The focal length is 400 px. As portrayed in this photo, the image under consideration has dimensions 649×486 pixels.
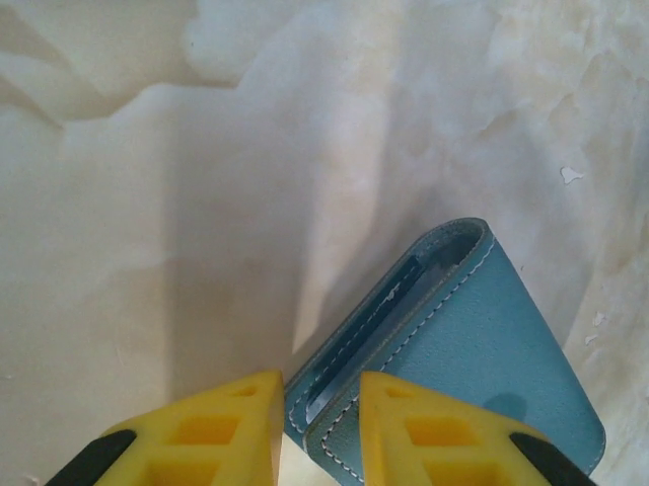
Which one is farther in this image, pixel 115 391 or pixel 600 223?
pixel 600 223

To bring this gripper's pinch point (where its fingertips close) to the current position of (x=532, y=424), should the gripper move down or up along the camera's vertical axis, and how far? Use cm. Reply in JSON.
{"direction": "down", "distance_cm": 2.0}

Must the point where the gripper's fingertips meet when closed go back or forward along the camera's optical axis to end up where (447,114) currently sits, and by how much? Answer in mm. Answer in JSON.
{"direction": "forward", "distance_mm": 25}

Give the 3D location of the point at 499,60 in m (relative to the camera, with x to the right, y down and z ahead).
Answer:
(0.059, -0.060, 0.128)

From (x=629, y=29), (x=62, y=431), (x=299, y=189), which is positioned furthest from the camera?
(x=629, y=29)

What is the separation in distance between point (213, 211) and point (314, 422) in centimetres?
5.3

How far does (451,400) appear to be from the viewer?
7.6 centimetres

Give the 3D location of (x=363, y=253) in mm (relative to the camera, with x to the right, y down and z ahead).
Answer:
(12, 2, 108)

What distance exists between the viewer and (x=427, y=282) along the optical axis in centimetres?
11.2

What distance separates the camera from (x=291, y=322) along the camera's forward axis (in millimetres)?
99

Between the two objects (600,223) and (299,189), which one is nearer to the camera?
(299,189)

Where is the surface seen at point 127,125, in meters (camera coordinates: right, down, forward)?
(-0.036, -0.023, 0.076)

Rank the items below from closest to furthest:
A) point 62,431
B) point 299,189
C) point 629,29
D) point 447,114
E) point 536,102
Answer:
point 62,431 → point 299,189 → point 447,114 → point 536,102 → point 629,29

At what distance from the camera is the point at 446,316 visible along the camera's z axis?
0.325ft

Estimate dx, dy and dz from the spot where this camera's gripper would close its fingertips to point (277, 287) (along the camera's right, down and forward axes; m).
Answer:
(-0.010, -0.025, 0.002)

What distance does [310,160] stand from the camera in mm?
97

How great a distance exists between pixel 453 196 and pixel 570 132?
2.72 inches

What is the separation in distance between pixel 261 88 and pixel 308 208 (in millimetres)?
29

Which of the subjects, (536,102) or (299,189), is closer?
(299,189)

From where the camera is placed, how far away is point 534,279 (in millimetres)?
150

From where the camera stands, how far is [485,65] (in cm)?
12.4

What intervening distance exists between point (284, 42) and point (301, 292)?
0.059 meters

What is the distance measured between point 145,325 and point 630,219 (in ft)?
0.694

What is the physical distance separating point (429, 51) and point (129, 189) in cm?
8.9

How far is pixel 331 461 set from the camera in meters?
0.092

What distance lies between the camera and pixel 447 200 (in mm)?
122

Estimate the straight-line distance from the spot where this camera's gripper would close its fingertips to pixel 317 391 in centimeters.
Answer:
0.6
